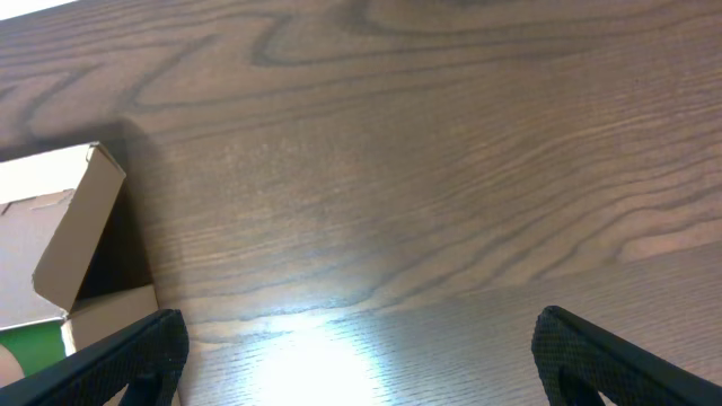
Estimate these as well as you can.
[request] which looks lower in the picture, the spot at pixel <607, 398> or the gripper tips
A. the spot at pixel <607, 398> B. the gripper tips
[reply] A
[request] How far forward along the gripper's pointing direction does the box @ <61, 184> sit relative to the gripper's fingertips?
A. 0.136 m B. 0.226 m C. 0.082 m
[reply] B
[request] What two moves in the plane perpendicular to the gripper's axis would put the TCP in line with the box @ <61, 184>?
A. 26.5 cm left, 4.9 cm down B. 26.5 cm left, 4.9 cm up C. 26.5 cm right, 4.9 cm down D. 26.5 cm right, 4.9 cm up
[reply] A
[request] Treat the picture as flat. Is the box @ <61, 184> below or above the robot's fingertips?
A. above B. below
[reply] A
